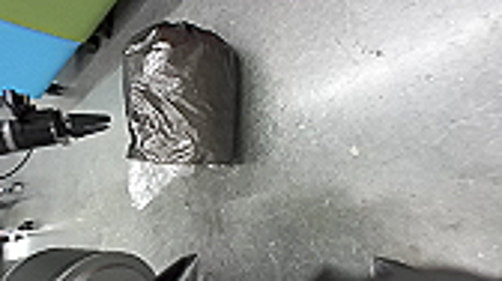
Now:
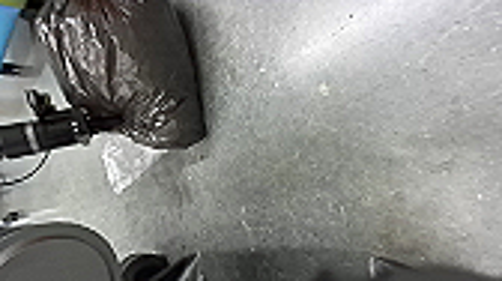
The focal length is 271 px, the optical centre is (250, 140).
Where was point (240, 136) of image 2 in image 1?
[276, 179]
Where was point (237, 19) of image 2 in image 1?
[283, 84]
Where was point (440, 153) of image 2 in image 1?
[449, 216]
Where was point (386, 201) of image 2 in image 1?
[404, 251]
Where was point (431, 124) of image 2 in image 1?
[443, 191]
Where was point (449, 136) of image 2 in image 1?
[457, 203]
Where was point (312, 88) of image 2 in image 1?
[344, 148]
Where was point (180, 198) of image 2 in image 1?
[211, 228]
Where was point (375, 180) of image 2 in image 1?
[394, 232]
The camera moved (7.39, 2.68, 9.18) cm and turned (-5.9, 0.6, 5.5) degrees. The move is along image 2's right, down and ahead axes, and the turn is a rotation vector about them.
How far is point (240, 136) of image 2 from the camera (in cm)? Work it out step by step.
In image 1: (276, 179)
Lens distortion: small
With the camera's turn undone = (276, 179) rotated by (5.9, -0.6, -5.5) degrees = (275, 148)
Shift in x = 275 - 240 = 35 px
Pixels from centre = 275 - 250 = 25 px
Depth = (focal length * move right - pixels from centre * move ahead) / shift = (271 * 7.39 - 25 * 9.18) / 35 = (2002.69 - 229.5) / 35 = 1773.19 / 35 = 50.7 cm
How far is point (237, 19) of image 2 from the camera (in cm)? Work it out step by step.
In image 1: (283, 84)
Lens distortion: small
With the camera's turn undone = (283, 84) rotated by (5.9, -0.6, -5.5) degrees = (274, 51)
Shift in x = 274 - 237 = 37 px
Pixels from centre = 274 - 250 = 24 px
Depth = (focal length * move right - pixels from centre * move ahead) / shift = (271 * 7.39 - 24 * 9.18) / 37 = (2002.69 - 220.32) / 37 = 1782.37 / 37 = 48.2 cm
